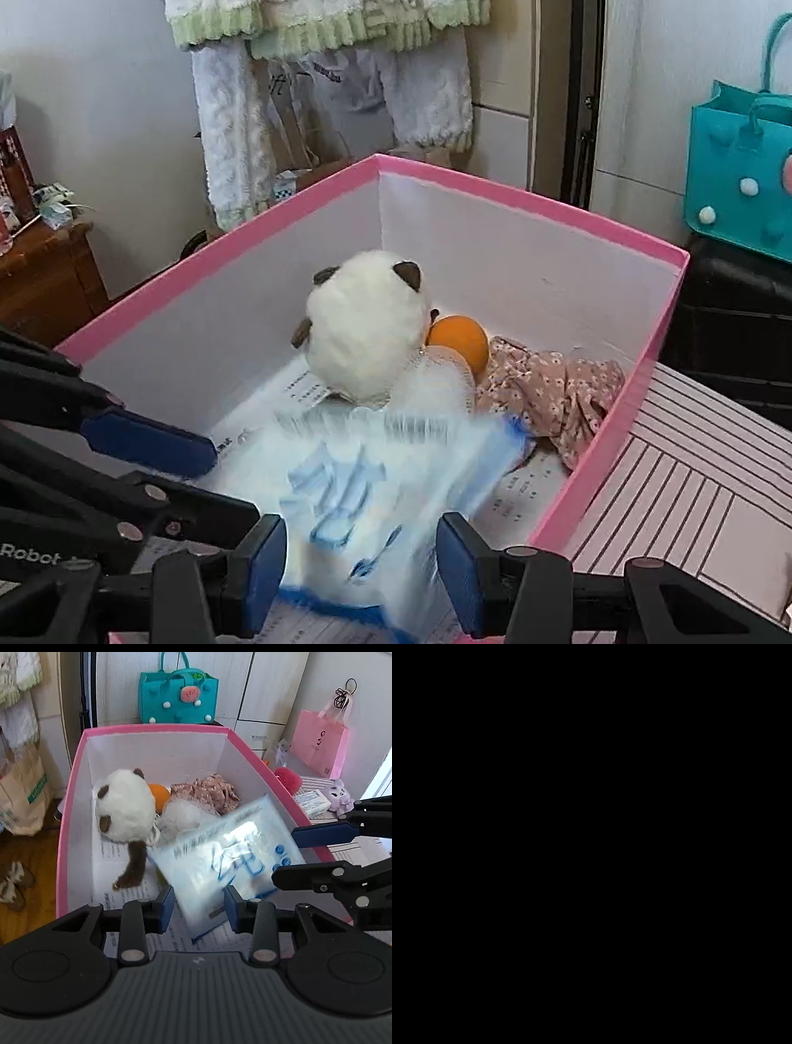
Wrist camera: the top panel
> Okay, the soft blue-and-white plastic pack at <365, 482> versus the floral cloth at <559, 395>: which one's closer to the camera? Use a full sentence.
Measured from the camera, the closer of the soft blue-and-white plastic pack at <365, 482> and the floral cloth at <559, 395> is the soft blue-and-white plastic pack.
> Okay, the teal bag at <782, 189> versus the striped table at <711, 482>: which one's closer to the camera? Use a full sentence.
Measured from the camera, the closer of the teal bag at <782, 189> and the striped table at <711, 482> is the striped table.
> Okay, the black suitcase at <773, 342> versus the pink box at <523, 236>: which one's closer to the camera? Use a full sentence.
Measured from the camera, the closer of the black suitcase at <773, 342> and the pink box at <523, 236> is the pink box.
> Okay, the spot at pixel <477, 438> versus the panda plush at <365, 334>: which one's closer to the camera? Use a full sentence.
Measured from the camera, the closer of the spot at pixel <477, 438> and the panda plush at <365, 334> is the spot at pixel <477, 438>.
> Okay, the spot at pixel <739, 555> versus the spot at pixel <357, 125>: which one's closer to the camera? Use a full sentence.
Measured from the camera, the closer of the spot at pixel <739, 555> and the spot at pixel <357, 125> is the spot at pixel <739, 555>.
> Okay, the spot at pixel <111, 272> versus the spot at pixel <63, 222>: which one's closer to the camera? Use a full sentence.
Measured from the camera, the closer of the spot at pixel <111, 272> and the spot at pixel <63, 222> is the spot at pixel <63, 222>.
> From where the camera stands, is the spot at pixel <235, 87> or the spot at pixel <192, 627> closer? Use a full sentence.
The nearer to the camera, of the spot at pixel <235, 87> and the spot at pixel <192, 627>, is the spot at pixel <192, 627>.
